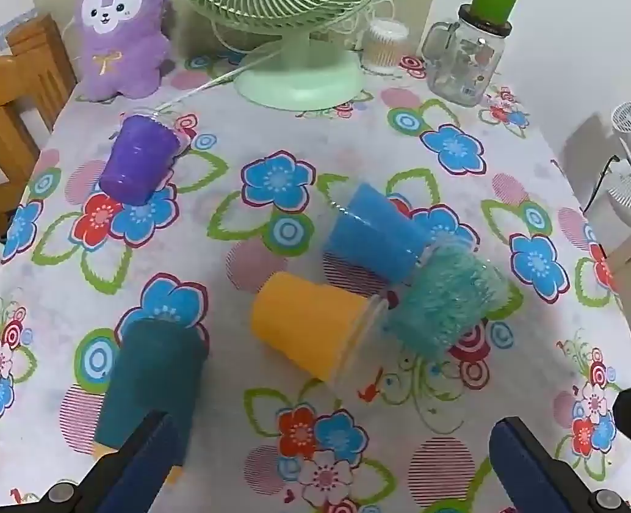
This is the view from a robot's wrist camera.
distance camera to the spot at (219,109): 43.5 cm
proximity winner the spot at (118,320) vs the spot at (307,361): the spot at (307,361)
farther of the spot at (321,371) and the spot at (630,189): the spot at (630,189)
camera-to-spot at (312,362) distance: 23.7 cm
